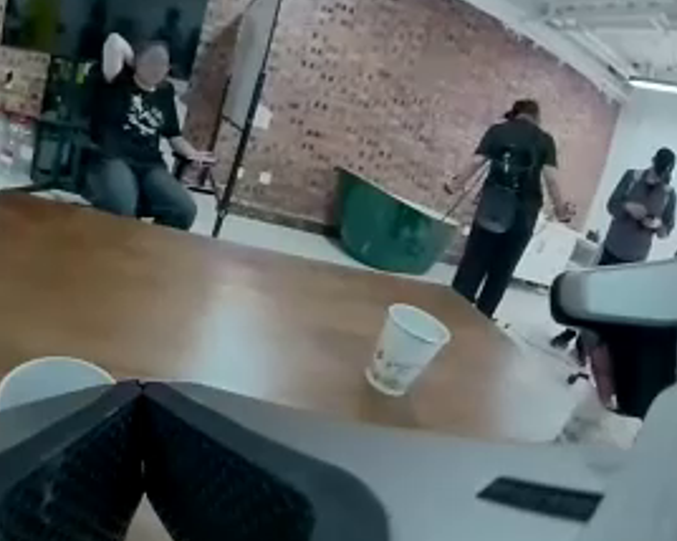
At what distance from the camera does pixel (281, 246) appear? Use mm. 3036 millimetres
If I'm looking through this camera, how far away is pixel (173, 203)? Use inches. 62.5 inches
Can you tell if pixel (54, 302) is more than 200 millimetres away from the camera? yes
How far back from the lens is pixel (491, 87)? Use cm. 398.4 centimetres
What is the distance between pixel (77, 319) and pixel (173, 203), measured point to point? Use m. 1.366 metres
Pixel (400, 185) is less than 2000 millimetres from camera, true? no
